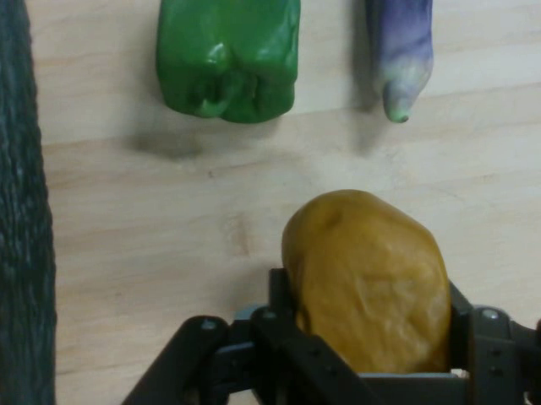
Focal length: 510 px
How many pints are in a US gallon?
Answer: Eight pints.
Find how much deeper the surface at (x=475, y=224) is than the point at (x=368, y=283) in this image.
Answer: 119 millimeters
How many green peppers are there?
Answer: Just one.
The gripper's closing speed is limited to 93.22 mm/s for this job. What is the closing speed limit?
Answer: The closing speed is limited to 93.22 mm/s.
At what distance from the camera does the surface at (x=224, y=332) appear?
Answer: 128 millimeters
Need depth of the surface at (x=325, y=367) from the camera.
Answer: 102 millimeters
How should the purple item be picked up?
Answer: Grip it gently around its middle so its skin isn't dented.
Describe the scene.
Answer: A black gripper is around a rounded, wrinkled, yellow-brown object above a pale wooden surface. A green pepper and a purple item with a pale green tip lie near the top. A long, dark, rough-textured object runs along the left side.
